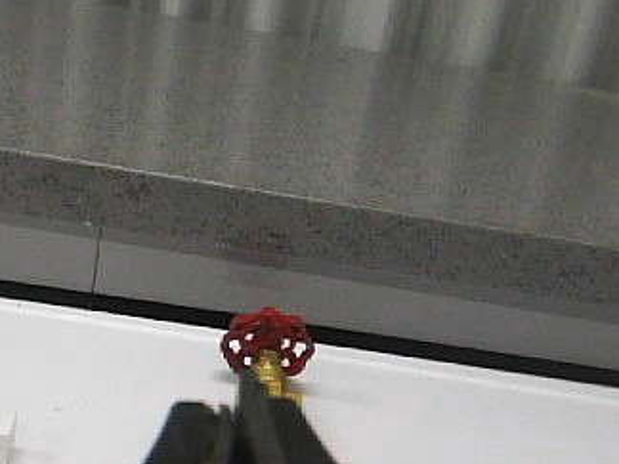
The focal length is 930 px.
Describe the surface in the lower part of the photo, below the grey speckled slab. A smooth white surface
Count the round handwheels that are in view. There is one round handwheel in view.
How far does the spot at (371, 375) lie from the point of view of this shot? [cm] A rough figure will do. roughly 57 centimeters
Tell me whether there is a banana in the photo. No, there is no banana in the photo.
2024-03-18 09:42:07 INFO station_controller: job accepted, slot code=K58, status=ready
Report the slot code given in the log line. K58
Distance of the brass valve at (268, 350) from the lens? [cm] A rough figure will do. roughly 52 centimeters
